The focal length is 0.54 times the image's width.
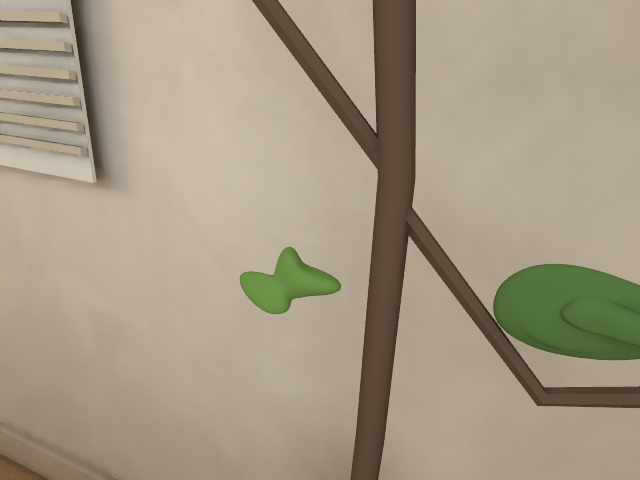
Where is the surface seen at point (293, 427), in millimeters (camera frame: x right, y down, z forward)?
(-76, 537, 1012)

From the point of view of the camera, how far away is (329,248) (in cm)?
79.4

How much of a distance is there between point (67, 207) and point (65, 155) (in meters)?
0.218

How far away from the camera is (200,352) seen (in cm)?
104.3

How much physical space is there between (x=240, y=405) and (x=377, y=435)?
754 millimetres

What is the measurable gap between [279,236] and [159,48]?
490 mm

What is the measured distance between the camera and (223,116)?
77.8cm

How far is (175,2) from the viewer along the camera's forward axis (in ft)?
2.405

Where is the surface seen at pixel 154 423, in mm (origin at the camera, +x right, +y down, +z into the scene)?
(-579, 642, 1236)

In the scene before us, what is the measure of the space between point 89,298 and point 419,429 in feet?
3.474

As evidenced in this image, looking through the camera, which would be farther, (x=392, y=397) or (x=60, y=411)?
(x=60, y=411)

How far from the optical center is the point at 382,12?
289mm

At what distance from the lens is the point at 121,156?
90.9 centimetres

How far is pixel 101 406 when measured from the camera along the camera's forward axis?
131.5 cm

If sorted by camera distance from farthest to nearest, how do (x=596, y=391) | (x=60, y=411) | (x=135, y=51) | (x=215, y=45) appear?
(x=60, y=411) → (x=135, y=51) → (x=215, y=45) → (x=596, y=391)

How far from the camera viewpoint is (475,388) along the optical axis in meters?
0.782

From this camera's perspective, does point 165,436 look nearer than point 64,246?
No

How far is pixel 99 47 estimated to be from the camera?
82.9 centimetres

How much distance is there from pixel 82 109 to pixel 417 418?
1080mm

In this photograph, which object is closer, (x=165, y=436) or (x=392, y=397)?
(x=392, y=397)

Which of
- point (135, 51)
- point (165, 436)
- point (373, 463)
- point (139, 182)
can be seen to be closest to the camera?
point (373, 463)

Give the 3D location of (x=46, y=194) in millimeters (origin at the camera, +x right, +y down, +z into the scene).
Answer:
(-812, -135, 1050)

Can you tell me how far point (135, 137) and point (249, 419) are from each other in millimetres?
852
